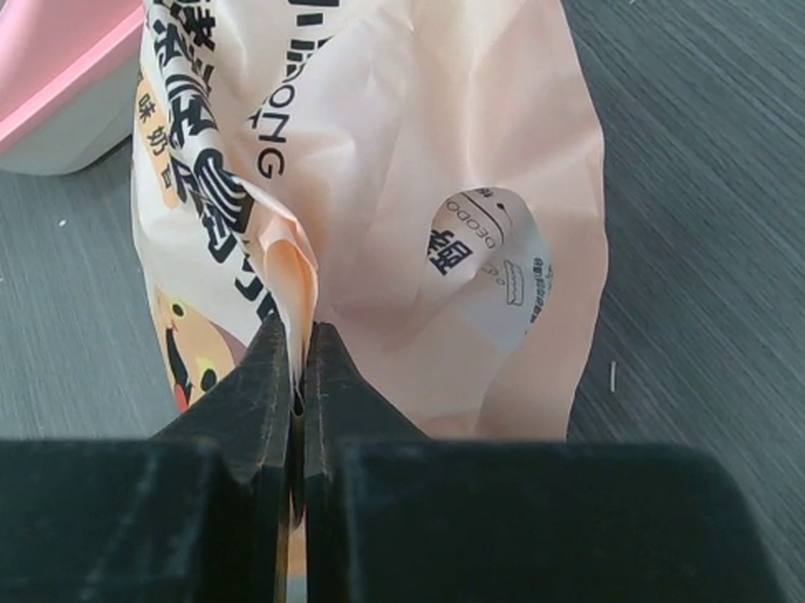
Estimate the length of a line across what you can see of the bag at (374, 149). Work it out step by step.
Physical span: about 12.5 cm
Endpoints: (134, 149), (602, 149)
Span in the image = 602 - 134 = 468 px
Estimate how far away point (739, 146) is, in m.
0.268
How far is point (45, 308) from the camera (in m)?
0.420
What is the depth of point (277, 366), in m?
0.111
